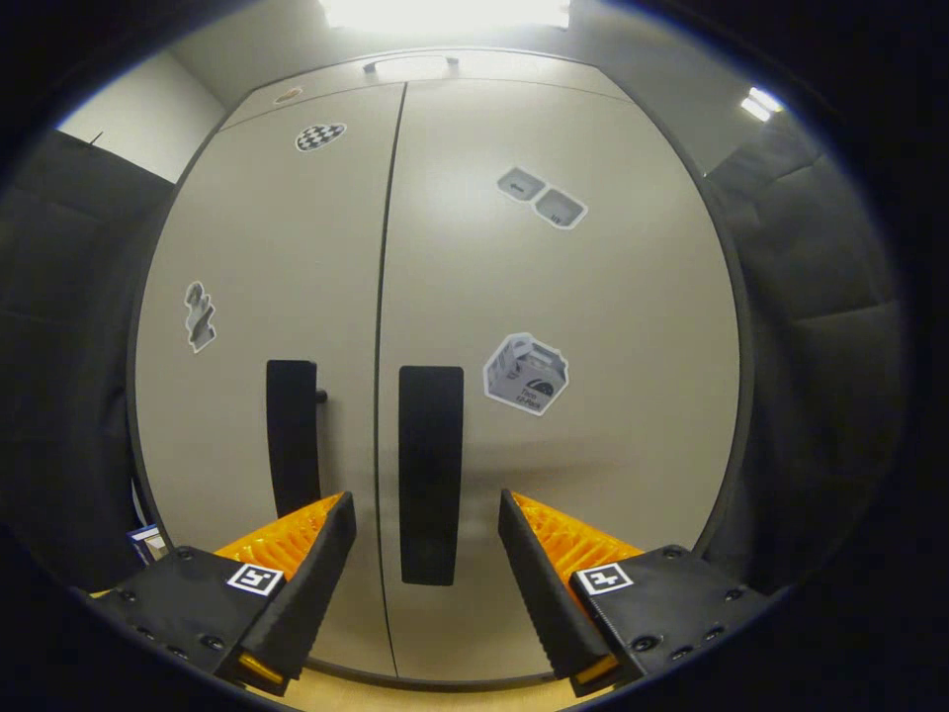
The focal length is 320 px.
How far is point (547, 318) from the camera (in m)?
0.172
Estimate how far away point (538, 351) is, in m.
0.172
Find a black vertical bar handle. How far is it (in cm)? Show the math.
Position in the image: (432, 384)
Edges: (398, 474), (460, 476)
Size in pixels = sqrt((460 - 398)^2 + (476 - 474)^2) = 62 px
Actual size ≈ 3.1 cm
Distance = focal length * actual size / size in pixels = 320 * 3.1 / 62 = 16.0 cm
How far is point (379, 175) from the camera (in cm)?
19.2
